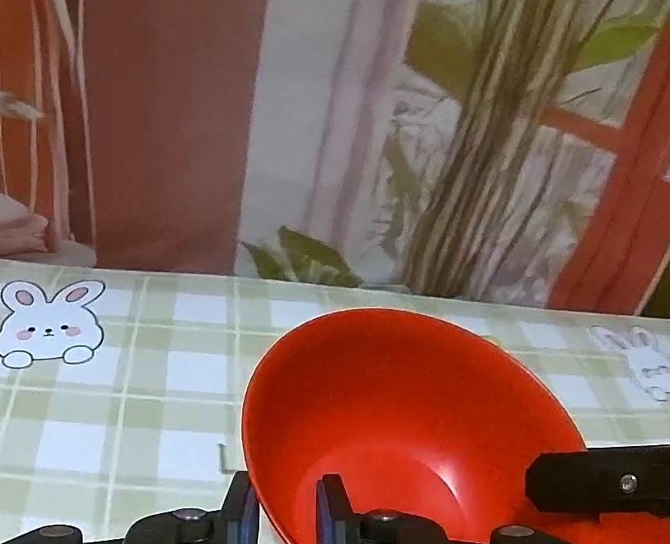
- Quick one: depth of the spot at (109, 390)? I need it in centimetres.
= 31.3
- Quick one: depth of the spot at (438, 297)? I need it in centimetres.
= 45.9
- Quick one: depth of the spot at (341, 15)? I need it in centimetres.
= 34.0
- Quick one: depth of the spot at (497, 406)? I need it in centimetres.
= 20.8
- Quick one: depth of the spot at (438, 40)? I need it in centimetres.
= 35.6
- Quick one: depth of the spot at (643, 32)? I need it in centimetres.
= 35.7
